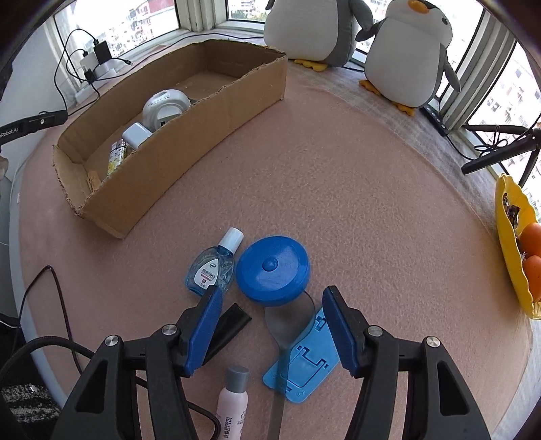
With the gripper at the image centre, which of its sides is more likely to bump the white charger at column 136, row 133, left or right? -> left
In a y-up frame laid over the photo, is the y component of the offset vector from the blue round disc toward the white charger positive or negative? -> positive
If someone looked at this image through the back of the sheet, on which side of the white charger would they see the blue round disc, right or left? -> left
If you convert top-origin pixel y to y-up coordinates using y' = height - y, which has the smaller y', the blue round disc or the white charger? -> the blue round disc
